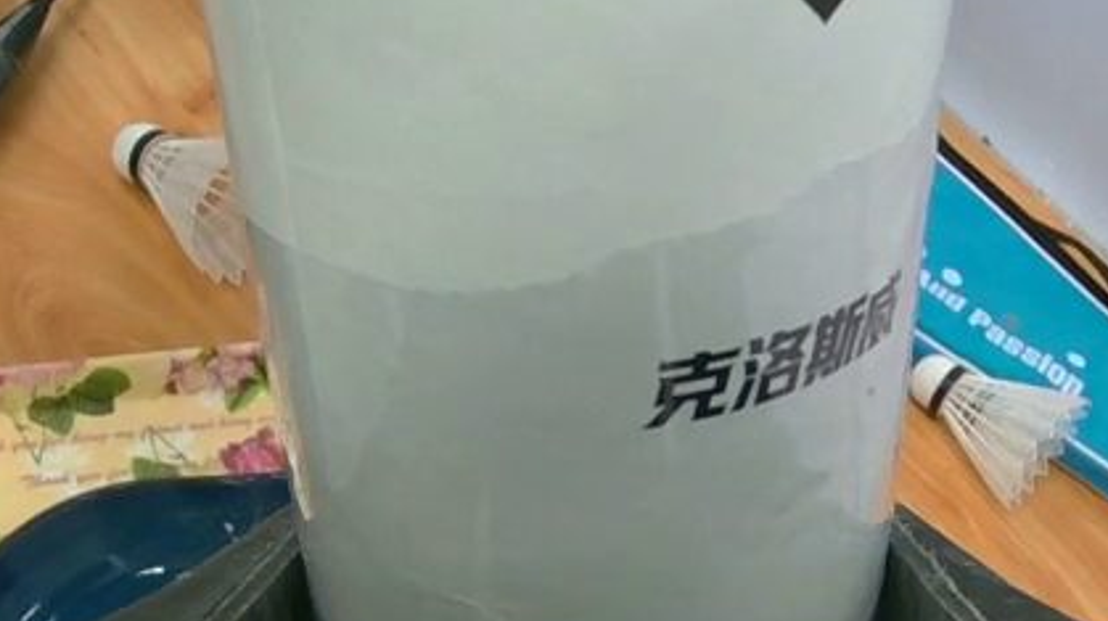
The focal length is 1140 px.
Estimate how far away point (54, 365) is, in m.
0.415
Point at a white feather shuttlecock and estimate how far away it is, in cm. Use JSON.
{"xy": [1006, 416], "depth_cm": 54.2}
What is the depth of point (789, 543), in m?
0.095
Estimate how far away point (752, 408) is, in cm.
8.6
